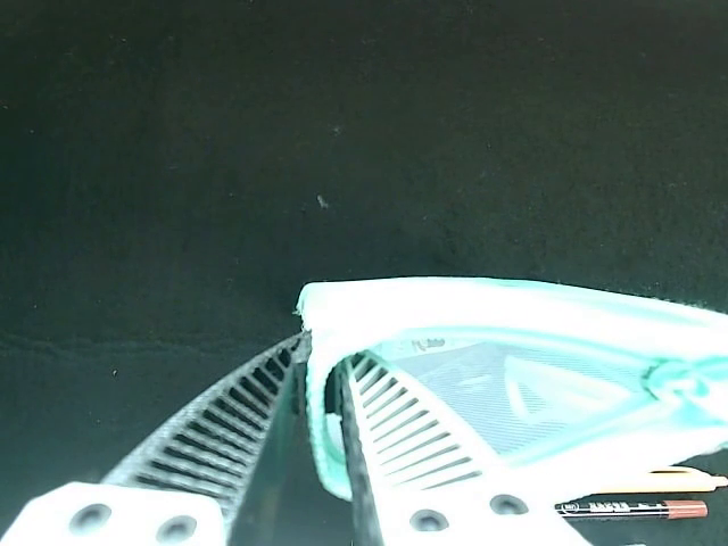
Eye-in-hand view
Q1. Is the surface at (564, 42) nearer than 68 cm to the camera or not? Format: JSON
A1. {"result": true}

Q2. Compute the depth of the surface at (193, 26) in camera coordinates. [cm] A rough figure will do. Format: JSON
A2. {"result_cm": 36}

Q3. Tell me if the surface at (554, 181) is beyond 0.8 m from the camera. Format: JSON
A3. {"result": false}

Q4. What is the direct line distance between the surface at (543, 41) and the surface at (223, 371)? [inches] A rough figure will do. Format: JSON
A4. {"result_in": 12}

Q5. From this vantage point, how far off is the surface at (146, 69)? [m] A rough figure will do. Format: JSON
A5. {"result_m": 0.35}

